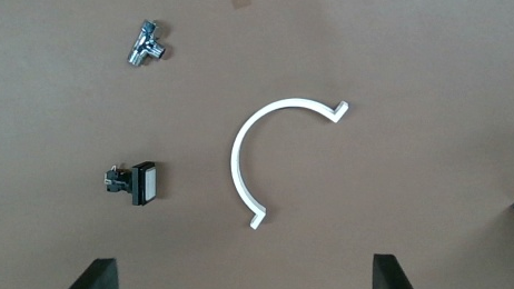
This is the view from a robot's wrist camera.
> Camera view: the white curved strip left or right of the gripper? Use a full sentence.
Relative to my fingers, the white curved strip is on my right.
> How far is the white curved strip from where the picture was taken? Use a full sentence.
The white curved strip appears at a camera distance of 53.3 centimetres.
